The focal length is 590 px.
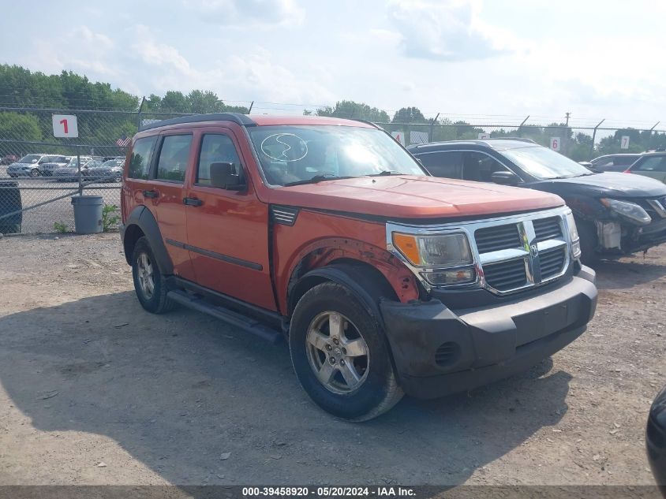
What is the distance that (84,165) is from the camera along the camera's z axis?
44.2ft

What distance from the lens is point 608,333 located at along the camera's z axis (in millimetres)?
5381

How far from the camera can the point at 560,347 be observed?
392 centimetres

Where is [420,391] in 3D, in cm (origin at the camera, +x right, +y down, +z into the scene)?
(50, 81, 336)

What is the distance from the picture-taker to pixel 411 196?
3.74 meters

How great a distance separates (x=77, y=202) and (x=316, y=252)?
29.6 feet

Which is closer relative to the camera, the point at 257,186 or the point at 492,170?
the point at 257,186

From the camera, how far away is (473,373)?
134 inches

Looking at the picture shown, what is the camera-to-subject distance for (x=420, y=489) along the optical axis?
3092mm

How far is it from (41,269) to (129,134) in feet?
20.0

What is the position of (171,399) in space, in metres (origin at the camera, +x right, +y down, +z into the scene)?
(-1.16, 1.08, 4.27)

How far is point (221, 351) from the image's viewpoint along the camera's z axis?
5261mm

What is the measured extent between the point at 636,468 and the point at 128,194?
5.47 m

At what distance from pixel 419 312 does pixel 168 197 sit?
10.7 ft

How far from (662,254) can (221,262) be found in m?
7.15

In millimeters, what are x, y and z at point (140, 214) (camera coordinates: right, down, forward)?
(-2017, -371, 6190)

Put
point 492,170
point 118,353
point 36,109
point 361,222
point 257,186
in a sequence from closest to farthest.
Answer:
point 361,222 → point 257,186 → point 118,353 → point 492,170 → point 36,109

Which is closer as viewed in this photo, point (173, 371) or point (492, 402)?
point (492, 402)

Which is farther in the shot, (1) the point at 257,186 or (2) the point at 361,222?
(1) the point at 257,186

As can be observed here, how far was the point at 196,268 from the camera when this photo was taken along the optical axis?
211 inches

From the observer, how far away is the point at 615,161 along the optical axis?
18.4m

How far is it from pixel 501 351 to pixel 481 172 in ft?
18.0

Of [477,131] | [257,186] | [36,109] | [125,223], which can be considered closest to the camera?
[257,186]
